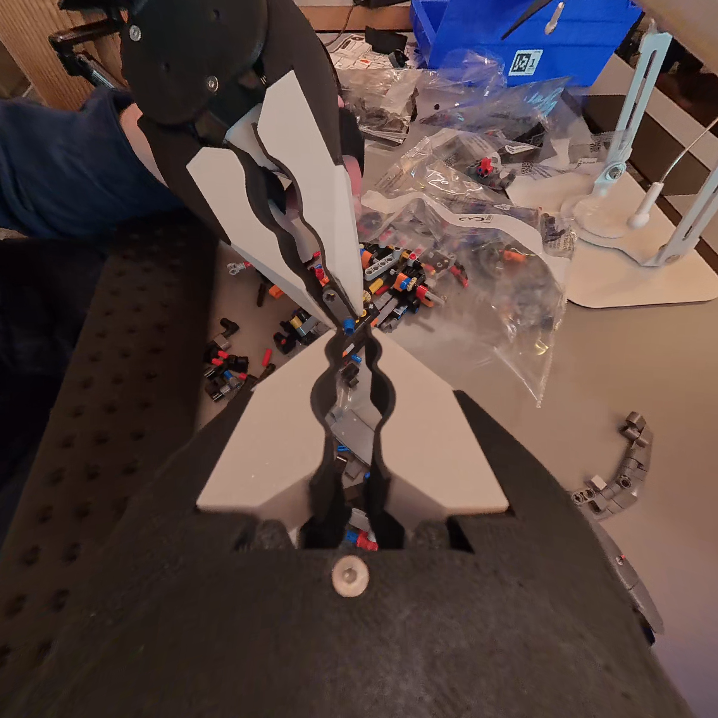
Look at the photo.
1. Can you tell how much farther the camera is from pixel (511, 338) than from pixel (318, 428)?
Roughly 195 millimeters farther from the camera.
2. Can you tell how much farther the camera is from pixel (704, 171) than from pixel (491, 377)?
Roughly 157 millimeters farther from the camera.
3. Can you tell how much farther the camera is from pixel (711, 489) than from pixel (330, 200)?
Roughly 88 millimeters farther from the camera.
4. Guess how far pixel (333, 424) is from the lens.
Pixel (333, 424) sits about 223 millimeters away.
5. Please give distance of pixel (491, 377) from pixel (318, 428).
~216 millimeters
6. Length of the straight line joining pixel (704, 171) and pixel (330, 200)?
I get 570 millimeters.
